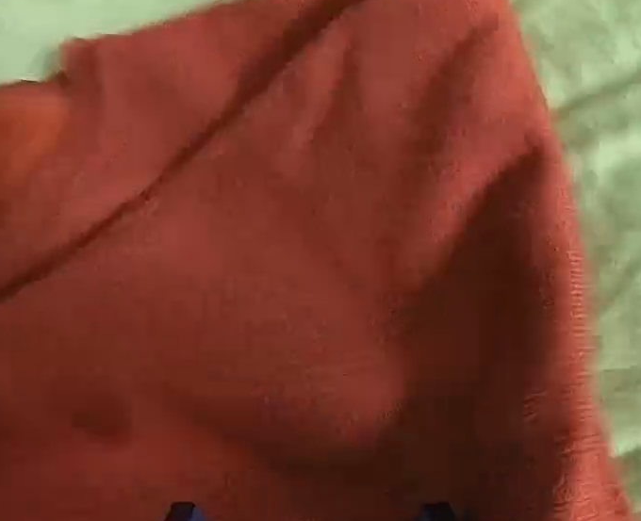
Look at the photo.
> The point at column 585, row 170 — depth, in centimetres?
About 14.5 cm from the camera.
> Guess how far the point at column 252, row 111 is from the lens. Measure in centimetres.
Roughly 18.8 cm.
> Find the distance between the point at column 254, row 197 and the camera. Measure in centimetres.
It's roughly 17.7 cm from the lens.
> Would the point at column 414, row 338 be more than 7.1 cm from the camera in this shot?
yes
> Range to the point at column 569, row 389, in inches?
It's about 4.3 in away.
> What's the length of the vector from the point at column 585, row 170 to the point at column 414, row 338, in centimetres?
About 6.6 cm.
